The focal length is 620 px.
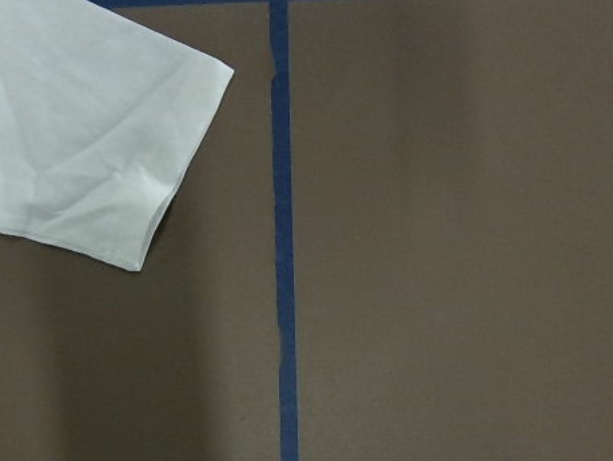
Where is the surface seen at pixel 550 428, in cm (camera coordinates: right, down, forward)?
(13.6, 11.0, 35.0)

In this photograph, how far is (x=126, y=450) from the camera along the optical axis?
34.6 cm

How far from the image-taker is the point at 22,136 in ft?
1.092

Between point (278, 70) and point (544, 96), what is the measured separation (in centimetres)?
14.3

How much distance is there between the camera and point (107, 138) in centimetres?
33.4

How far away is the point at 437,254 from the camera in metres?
0.344

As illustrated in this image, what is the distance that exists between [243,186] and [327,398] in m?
0.128

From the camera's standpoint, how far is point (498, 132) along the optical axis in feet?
1.114

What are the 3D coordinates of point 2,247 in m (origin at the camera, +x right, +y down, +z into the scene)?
(-0.171, 0.010, 0.338)

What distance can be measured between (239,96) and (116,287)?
126 millimetres

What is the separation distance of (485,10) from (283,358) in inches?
8.56

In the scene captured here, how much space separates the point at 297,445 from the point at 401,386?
0.067m

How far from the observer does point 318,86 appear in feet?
1.098

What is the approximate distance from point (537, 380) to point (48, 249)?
282 millimetres

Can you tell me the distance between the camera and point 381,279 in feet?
1.129

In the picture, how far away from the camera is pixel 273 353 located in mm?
345

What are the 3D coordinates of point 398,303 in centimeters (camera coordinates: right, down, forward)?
(5.1, 4.1, 34.5)

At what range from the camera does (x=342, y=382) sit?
0.347m
